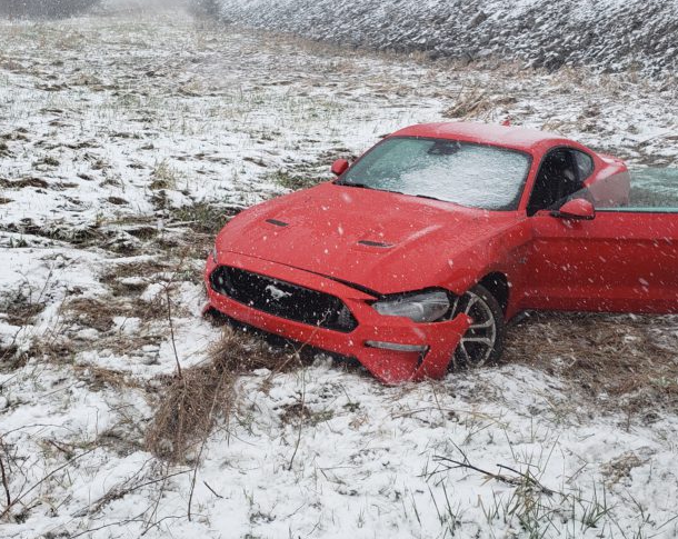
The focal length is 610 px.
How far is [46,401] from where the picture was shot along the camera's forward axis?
9.91 feet

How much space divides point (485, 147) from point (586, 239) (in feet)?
3.22

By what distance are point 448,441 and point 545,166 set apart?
7.78 ft

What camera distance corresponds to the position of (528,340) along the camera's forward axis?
161 inches

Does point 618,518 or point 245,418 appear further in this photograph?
point 245,418

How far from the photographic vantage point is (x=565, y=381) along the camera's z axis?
3578 millimetres

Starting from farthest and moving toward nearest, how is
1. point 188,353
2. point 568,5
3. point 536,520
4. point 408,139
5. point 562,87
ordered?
1. point 568,5
2. point 562,87
3. point 408,139
4. point 188,353
5. point 536,520

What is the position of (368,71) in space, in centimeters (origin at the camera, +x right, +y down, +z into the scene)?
(85, -575, 1781)

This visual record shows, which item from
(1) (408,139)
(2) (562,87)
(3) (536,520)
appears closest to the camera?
(3) (536,520)

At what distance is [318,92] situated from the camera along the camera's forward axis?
14233 mm

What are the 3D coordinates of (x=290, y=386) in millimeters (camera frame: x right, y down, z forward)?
(-266, 641, 3315)

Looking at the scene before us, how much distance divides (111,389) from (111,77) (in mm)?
12832

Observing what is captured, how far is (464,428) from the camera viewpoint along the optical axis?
2.95 m

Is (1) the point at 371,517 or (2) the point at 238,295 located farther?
(2) the point at 238,295

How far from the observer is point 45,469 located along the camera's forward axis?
255 cm

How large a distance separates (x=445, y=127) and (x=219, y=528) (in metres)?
3.50

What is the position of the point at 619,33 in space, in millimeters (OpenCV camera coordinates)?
(6740, -5657, 14831)

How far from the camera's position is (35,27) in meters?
26.8

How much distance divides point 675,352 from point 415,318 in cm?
197

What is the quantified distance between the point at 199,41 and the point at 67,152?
19.7 meters

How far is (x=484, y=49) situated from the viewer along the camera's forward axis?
58.8ft

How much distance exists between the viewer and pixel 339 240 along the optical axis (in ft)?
11.5

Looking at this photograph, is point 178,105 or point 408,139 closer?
point 408,139
